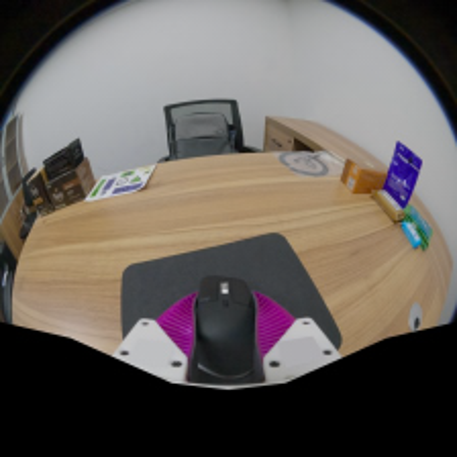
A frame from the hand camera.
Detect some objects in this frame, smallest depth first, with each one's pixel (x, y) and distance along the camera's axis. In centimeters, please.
1. dark gray mouse pad: [268, 264], 24.0 cm
2. brown cardboard box: [356, 178], 36.0 cm
3. black mesh office chair: [198, 127], 77.4 cm

